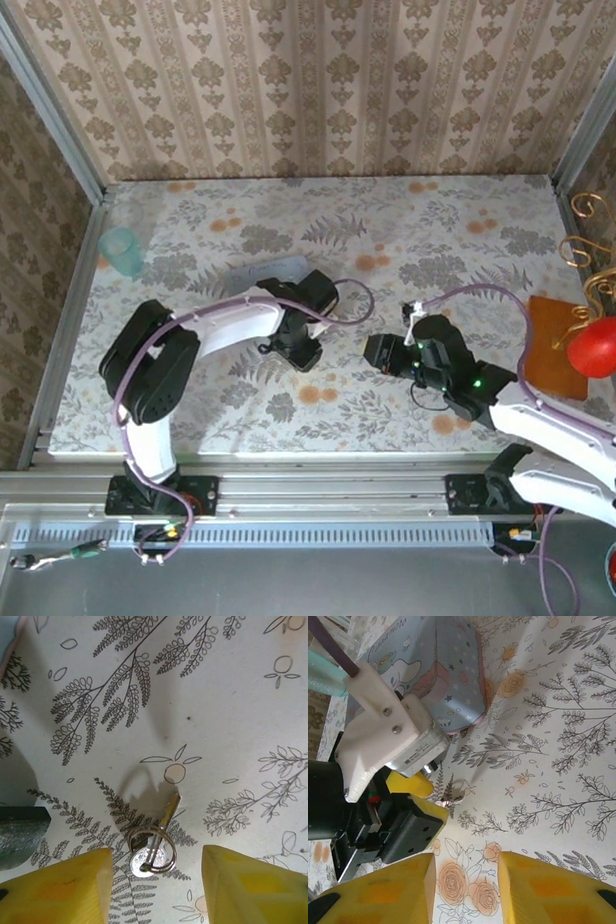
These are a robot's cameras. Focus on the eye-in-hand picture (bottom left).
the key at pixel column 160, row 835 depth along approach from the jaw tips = 1.1 cm.
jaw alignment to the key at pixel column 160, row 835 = Right: 0.1 cm, then up: 0.2 cm.
